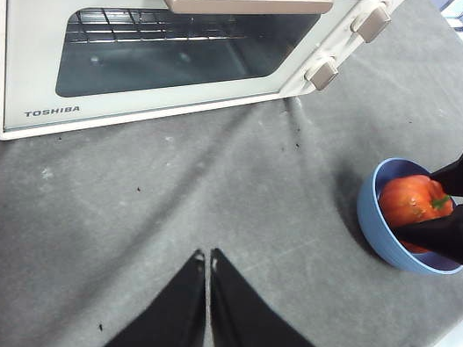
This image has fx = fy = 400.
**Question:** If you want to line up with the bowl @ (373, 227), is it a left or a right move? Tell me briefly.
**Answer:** Right for the bowl @ (373, 227).

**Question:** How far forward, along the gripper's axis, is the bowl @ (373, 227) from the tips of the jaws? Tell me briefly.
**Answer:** About 25.7 centimetres, forward only.

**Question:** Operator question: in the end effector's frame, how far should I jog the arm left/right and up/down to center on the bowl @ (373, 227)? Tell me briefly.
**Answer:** Go 17.3 centimetres right and 13.7 centimetres down.

